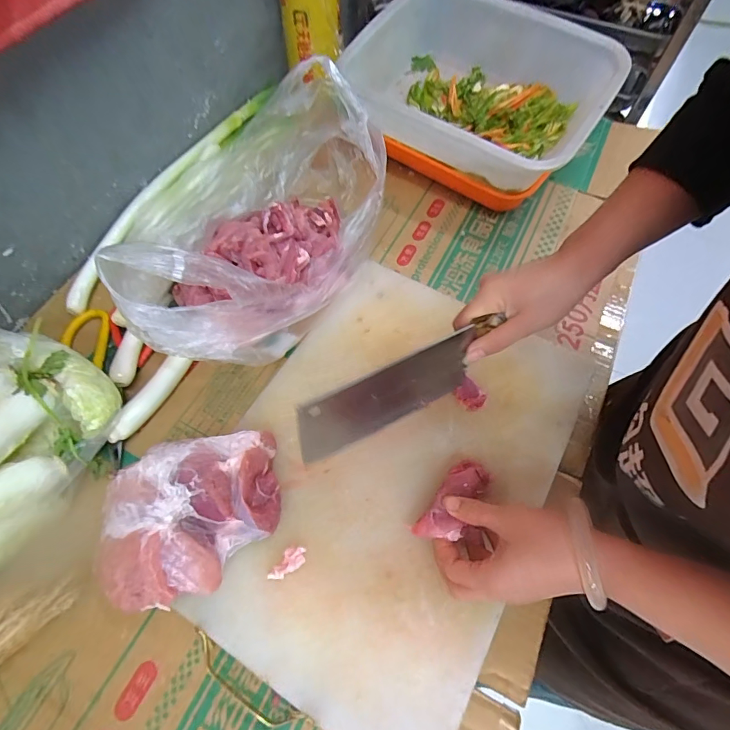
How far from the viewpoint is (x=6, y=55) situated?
1.201ft

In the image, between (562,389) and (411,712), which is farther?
(562,389)

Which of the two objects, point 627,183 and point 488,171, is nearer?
point 627,183

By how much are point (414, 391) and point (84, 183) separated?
48.4 centimetres

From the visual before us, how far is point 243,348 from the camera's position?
434mm

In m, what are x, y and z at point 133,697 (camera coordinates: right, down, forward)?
(-0.194, 0.279, 0.348)

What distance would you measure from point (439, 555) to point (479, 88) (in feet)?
2.181

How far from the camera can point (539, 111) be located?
1.998 ft

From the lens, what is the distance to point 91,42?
16.20 inches

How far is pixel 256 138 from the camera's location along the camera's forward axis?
501 mm

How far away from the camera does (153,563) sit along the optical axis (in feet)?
1.091

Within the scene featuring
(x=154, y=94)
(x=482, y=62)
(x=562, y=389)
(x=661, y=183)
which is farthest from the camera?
(x=482, y=62)

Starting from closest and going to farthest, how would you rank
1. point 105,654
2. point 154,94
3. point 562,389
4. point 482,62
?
point 105,654, point 562,389, point 154,94, point 482,62

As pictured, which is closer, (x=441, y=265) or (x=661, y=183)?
(x=661, y=183)

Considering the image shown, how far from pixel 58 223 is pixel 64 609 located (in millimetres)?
426

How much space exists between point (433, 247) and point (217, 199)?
292 millimetres

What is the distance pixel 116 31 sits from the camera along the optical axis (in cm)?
42.5

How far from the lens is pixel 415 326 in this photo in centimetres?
51.2

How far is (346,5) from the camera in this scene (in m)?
0.738

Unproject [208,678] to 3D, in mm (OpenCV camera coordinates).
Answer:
(-132, 265, 351)

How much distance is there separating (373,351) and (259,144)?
0.942ft

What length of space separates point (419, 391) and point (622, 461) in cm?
17.1

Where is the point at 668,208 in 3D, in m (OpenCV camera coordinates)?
(0.239, -0.123, 0.326)
